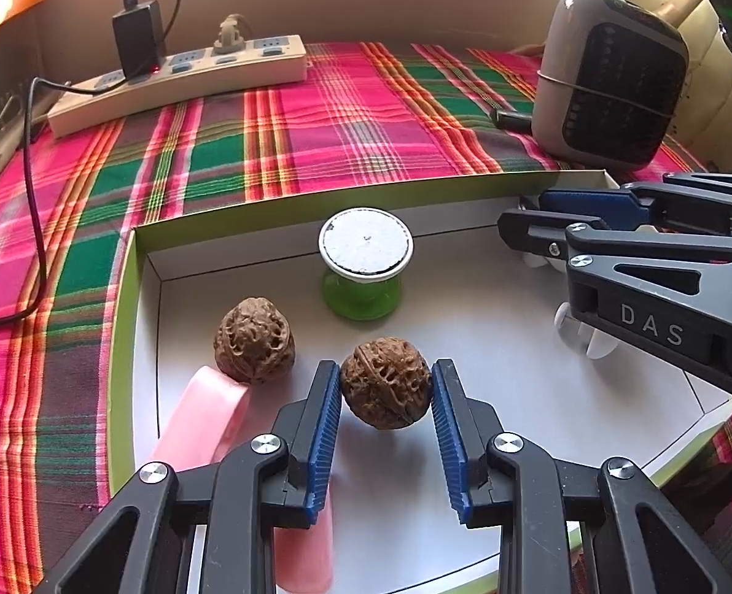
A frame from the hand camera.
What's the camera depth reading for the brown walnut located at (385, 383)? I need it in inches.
The depth is 4.3 inches.
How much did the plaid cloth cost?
I can't tell from the photo what the cloth cost.
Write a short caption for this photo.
A robot gripper holds a walnut above a shallow white box on a colourful plaid cloth.
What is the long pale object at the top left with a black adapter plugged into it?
It is a power strip.
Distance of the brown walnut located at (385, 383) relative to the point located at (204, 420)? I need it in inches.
Roughly 2.2 inches.
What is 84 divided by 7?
It's 12.
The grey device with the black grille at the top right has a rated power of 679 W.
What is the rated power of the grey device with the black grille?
Its rated power is 679 W.
